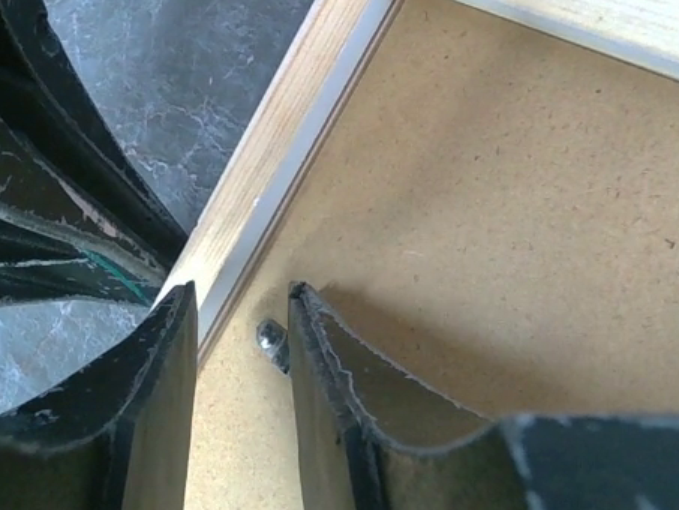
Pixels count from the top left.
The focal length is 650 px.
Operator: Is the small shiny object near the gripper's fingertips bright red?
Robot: No, the small shiny object near the fingertips is silver.
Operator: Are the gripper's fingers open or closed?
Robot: They are open.
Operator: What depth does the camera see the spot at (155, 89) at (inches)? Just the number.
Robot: 8.2
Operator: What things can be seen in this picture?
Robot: A brown board with a light wooden frame, a small shiny metal piece, dark gripper fingers, a black object at the left and a mottled grey surface.
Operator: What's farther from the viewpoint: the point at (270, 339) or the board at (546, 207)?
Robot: point at (270, 339)
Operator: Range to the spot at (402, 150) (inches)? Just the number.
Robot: 5.8
